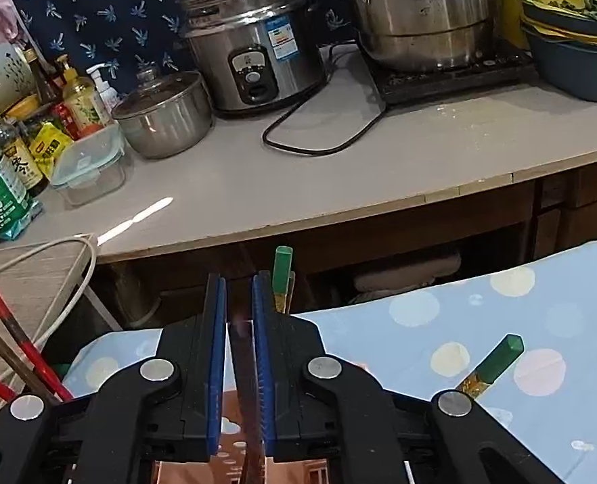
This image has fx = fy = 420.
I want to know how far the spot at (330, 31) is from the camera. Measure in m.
Somewhere near 0.908 m.
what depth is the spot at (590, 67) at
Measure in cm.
About 46.1 cm from the camera.
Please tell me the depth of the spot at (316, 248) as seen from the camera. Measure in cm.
The spot at (316, 248) sits about 65.5 cm away.
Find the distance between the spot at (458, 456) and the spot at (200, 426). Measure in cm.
That's roughly 4.6 cm.
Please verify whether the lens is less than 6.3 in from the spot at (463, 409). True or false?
True
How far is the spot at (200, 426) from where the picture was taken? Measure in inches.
It's about 2.8 in away.
